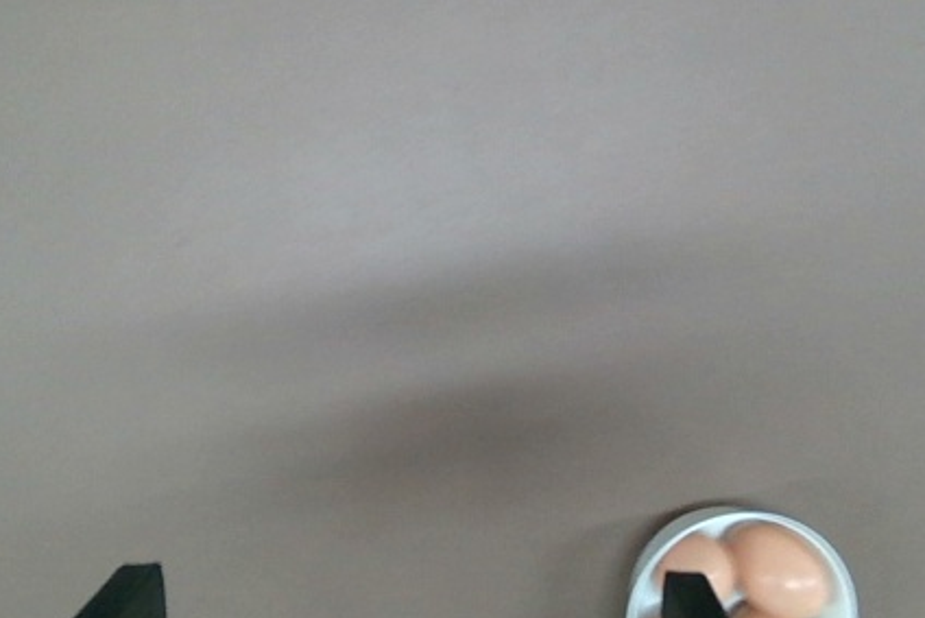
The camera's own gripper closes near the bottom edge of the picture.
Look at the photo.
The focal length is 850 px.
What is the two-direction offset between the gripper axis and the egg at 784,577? Shift 17.4 centimetres right and 12.6 centimetres down.
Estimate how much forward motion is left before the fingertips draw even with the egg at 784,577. The egg at 784,577 is 25.9 centimetres ahead.
